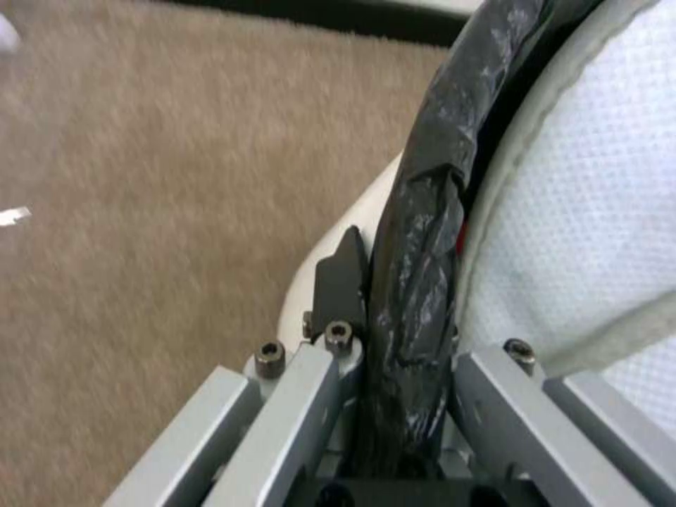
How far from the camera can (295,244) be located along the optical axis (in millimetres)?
406

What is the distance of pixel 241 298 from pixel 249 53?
284mm

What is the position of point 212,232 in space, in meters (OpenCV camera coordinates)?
(-0.148, -0.018, 0.395)

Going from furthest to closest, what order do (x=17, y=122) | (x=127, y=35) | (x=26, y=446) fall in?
1. (x=127, y=35)
2. (x=17, y=122)
3. (x=26, y=446)

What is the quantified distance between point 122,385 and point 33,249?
15.3 cm

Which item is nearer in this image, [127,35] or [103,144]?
[103,144]

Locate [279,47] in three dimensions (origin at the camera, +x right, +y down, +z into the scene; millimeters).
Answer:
(-91, -231, 509)

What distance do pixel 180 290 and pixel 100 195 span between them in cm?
13.2

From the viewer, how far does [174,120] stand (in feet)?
1.44

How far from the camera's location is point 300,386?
7.8cm

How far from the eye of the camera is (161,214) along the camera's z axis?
0.39m

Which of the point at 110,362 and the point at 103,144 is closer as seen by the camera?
the point at 110,362

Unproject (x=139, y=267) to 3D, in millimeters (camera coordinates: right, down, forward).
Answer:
(-217, 11, 368)

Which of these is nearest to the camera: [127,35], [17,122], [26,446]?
[26,446]

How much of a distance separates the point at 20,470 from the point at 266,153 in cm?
33.6

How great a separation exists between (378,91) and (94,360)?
0.43m

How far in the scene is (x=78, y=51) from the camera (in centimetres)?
44.8

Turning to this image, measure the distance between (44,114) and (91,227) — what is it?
13.9cm

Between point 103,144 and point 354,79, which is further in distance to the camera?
point 354,79

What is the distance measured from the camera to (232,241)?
1.294 ft

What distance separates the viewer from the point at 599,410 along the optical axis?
0.07m

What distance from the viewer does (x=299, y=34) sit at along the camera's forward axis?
524mm

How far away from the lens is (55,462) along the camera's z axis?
301mm
